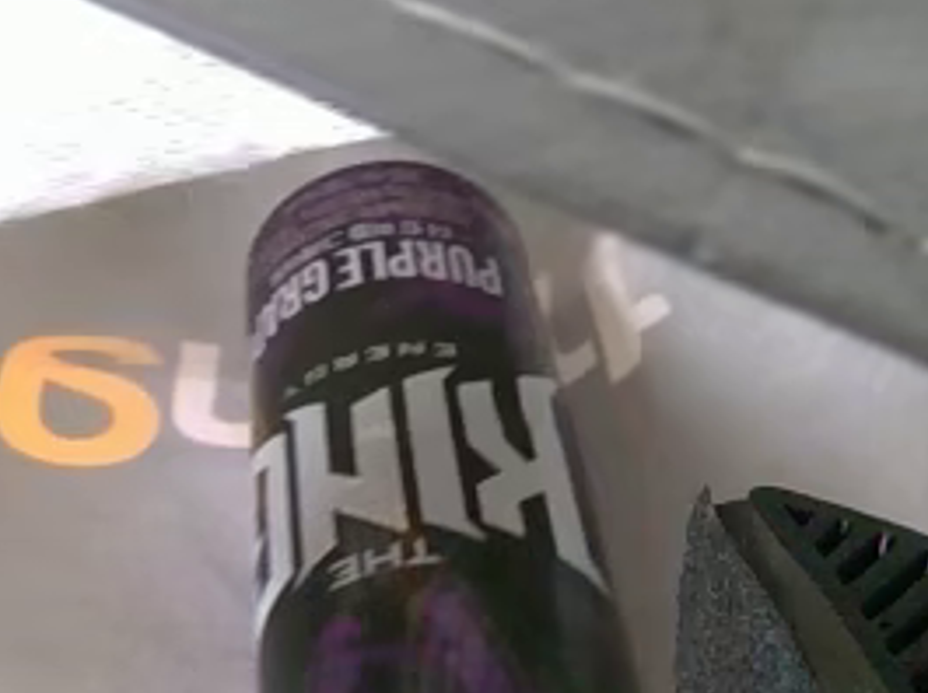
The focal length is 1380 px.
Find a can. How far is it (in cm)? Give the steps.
Position in the image: (449, 659)
Edges: (258, 662), (607, 589)
Span in the image = √((607 - 258)² + (662 - 589)²) = 357 px
Physical span ≈ 5.7 cm
Depth = focal length × physical span / span in the image = 1380 × 5.7 / 357 = 22.0 cm
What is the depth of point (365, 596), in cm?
21.4
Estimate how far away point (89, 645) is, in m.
0.255
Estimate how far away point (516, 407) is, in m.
0.241
